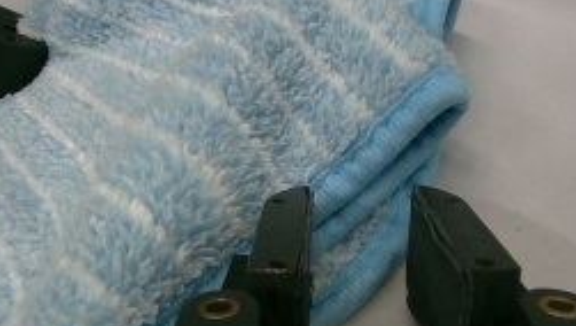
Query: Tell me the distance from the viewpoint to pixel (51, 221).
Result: 0.124 m
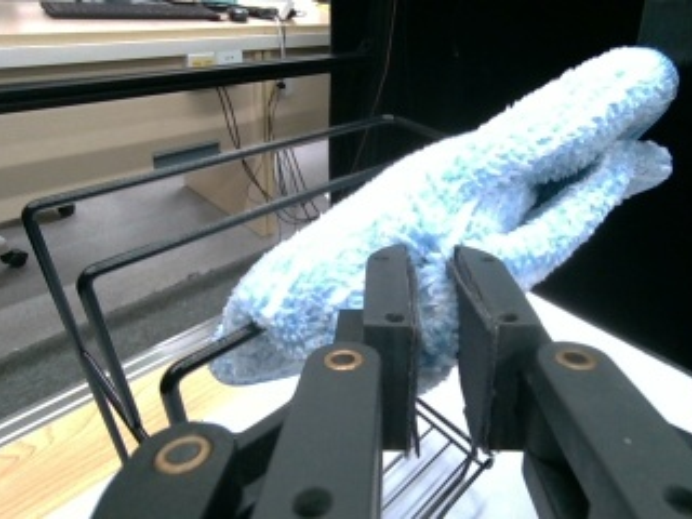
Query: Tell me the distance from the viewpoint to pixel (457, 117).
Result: 1.333 m
